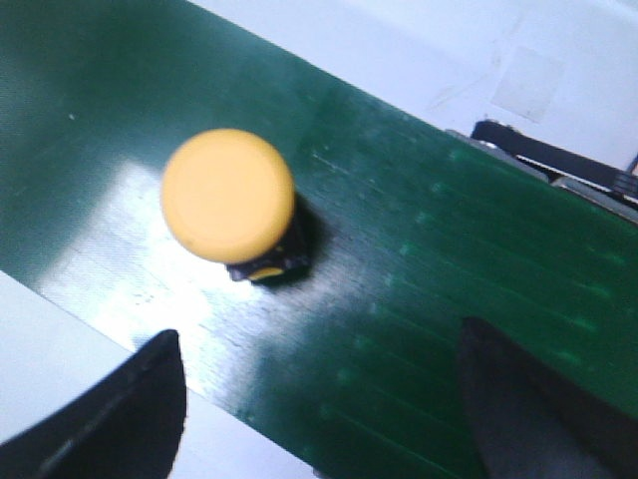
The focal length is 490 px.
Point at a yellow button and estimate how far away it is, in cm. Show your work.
Position in the image: (229, 187)
Edge pixels: (220, 261), (236, 130)
Apparent span = √((236 − 220)² + (261 − 130)²) = 132 px
Real span ≈ 3.8 cm
Distance from the camera = focal length × real span ÷ apparent span = 490 × 3.8 ÷ 132 = 14.1 cm
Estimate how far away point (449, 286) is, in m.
0.203
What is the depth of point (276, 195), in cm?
13.8
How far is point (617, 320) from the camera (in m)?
0.198
